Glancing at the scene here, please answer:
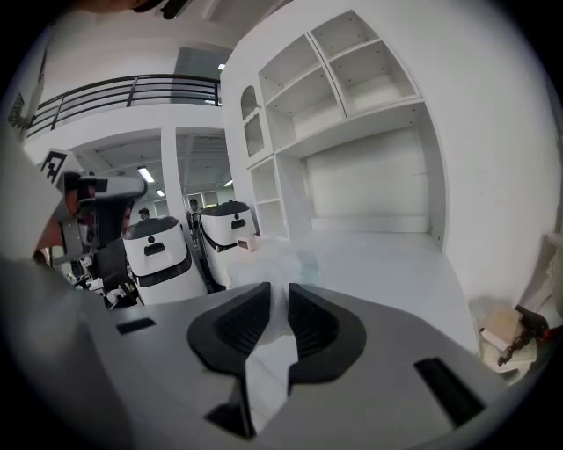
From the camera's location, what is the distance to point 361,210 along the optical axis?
687 millimetres

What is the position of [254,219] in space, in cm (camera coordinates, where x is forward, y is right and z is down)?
(163.2, -33.3, -1.3)

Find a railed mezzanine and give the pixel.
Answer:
(123, 91)

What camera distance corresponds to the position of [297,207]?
804 mm

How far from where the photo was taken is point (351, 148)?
2.102ft

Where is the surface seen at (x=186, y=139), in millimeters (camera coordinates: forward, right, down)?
(1887, -1741, -1484)

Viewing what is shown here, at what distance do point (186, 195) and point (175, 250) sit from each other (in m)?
5.62

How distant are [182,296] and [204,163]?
3.73 m

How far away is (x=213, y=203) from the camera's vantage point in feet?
20.20

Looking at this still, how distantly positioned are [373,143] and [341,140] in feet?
0.56

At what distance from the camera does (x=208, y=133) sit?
1.81 m

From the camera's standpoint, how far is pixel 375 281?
0.29 m

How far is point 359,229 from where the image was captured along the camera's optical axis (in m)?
0.68

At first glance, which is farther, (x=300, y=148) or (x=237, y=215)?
(x=237, y=215)

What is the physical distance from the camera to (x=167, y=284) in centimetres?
80.8

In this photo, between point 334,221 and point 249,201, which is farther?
point 249,201

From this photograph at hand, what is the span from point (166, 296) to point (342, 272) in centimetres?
128.4

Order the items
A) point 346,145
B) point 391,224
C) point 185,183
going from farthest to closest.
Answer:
point 185,183, point 346,145, point 391,224
